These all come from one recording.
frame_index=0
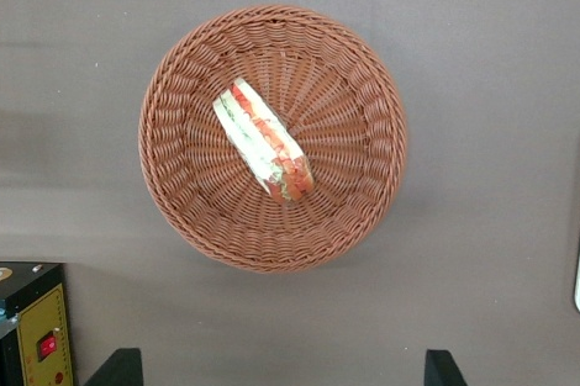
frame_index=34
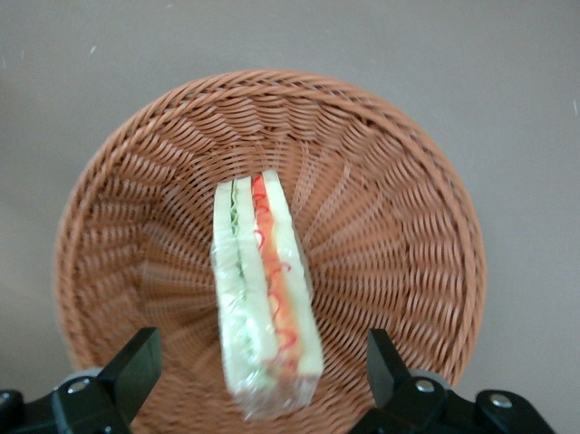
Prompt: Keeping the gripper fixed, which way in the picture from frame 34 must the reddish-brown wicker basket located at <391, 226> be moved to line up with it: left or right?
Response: left

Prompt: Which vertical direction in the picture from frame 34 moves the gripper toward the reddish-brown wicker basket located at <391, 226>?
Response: up

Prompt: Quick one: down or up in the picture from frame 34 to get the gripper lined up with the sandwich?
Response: up

